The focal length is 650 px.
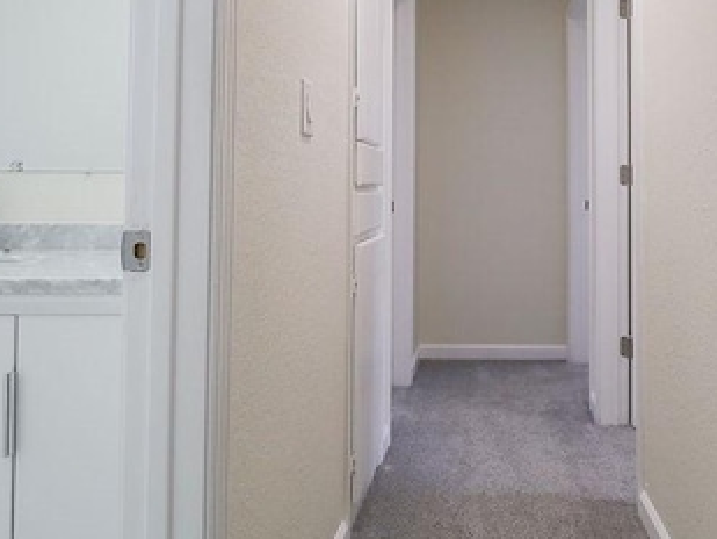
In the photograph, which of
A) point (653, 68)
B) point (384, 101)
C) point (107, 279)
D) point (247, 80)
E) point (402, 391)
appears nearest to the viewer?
point (247, 80)

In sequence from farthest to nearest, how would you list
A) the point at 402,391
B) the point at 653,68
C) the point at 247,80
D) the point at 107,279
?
the point at 402,391
the point at 653,68
the point at 107,279
the point at 247,80

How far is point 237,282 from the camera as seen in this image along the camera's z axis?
3.64 ft

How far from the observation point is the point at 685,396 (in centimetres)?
151

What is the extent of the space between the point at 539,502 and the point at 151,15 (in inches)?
71.8

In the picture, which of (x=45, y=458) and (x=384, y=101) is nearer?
(x=45, y=458)

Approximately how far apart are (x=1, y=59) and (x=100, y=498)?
1.27 metres

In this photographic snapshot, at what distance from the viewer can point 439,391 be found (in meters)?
3.39

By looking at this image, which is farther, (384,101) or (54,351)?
(384,101)

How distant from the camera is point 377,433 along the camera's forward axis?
2454mm

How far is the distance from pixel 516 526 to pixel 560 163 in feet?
7.72

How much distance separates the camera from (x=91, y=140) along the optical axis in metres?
2.00

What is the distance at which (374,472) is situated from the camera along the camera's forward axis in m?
2.42

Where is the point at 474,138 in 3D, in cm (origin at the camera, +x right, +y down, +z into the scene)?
(71, -79, 382)

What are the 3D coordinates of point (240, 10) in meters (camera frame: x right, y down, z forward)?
(-0.18, -0.41, 1.05)

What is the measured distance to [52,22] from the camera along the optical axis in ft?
6.56

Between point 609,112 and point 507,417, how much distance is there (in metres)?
1.42

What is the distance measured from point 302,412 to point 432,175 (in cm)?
258

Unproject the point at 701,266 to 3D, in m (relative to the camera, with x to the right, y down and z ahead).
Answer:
(0.76, 0.00, 1.35)

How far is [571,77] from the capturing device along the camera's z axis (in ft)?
11.7

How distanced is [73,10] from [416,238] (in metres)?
2.30

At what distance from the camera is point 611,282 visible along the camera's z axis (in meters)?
2.71

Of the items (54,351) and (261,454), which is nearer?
(261,454)
